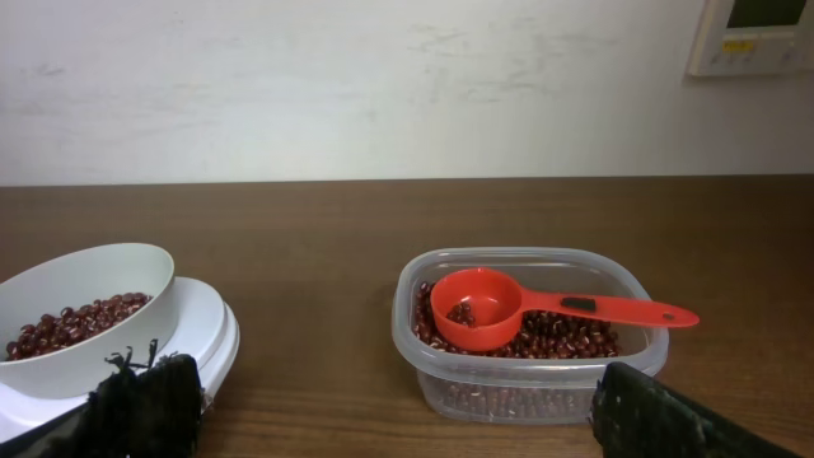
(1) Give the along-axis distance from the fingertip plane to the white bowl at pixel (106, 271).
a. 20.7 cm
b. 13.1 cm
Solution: a
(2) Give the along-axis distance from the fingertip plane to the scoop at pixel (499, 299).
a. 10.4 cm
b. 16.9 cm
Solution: b
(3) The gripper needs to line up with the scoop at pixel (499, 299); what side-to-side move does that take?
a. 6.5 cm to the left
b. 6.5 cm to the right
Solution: b
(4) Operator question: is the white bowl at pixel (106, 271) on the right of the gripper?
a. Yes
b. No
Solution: b
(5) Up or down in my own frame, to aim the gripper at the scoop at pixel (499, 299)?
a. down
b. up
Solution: a
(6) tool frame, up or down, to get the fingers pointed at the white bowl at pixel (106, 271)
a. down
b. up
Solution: a
